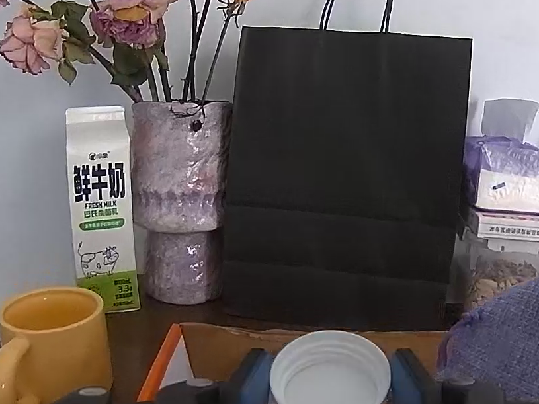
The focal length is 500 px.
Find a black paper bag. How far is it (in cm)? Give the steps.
Position in the image: (349, 169)
Edges: (231, 131), (462, 150)
Size in the image = sqrt((462 - 231)^2 + (150 - 131)^2) = 232 px
Actual size ≈ 24.5 cm
Depth = focal length * actual size / size in the image = 500 * 24.5 / 232 = 52.8 cm
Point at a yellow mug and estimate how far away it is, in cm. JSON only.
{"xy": [51, 348], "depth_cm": 32.0}
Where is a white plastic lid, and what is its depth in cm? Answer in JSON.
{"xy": [329, 384], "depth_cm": 15.5}
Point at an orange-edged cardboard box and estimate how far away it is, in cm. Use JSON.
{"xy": [217, 351], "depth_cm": 37.2}
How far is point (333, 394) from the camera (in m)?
0.152
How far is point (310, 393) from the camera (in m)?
0.152
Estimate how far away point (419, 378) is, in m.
0.116
